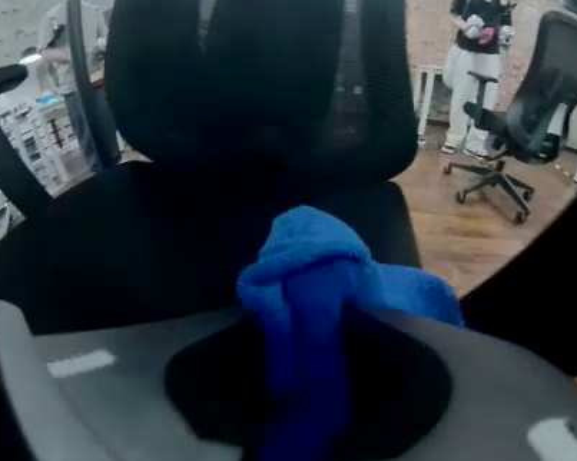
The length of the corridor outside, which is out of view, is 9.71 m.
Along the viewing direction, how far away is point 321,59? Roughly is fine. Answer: 167 mm.
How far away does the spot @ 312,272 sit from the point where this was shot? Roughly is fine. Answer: 91 mm.
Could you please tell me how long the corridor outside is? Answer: The corridor outside is 9.71 m long.
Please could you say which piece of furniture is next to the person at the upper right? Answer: A black office chair
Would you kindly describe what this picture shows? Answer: A blue cloth is held by a dark gripper in front of a black office chair, with people and another chair in the background.
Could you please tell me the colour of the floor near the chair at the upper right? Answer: Brown
